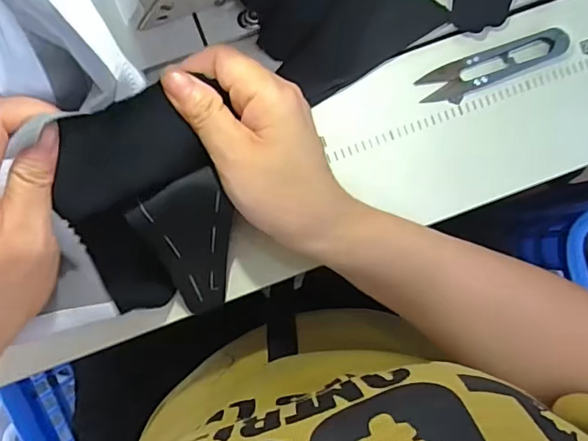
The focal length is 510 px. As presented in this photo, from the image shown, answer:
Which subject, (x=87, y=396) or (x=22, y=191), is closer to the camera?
(x=22, y=191)

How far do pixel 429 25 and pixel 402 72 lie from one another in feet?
0.11

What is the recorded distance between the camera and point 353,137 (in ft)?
1.09

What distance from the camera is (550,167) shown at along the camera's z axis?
1.103 feet

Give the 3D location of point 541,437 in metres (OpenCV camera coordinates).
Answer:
(0.091, 0.080, 0.184)

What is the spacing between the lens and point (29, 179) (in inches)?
8.99

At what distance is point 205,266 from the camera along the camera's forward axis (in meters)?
0.31

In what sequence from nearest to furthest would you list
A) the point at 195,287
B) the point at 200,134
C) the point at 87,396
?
the point at 200,134, the point at 195,287, the point at 87,396

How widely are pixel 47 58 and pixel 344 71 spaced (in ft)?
0.58

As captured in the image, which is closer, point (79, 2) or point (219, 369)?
point (79, 2)

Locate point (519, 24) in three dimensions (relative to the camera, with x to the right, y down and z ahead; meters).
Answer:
(0.152, -0.132, 0.337)

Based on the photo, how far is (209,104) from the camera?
26.2cm

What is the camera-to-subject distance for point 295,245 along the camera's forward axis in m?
0.27

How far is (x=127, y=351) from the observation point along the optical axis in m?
0.46

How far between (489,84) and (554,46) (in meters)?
0.05

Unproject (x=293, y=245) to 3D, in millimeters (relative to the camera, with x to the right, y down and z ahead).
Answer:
(0, 13, 269)

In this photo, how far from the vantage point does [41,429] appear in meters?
0.48

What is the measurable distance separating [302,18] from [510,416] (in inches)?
9.57

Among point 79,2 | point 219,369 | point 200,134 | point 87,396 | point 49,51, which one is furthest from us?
point 87,396

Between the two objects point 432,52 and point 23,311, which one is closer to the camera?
point 23,311

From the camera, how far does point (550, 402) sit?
0.28 m

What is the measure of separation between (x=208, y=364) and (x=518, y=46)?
0.34m

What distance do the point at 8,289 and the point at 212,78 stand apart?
14.0 centimetres
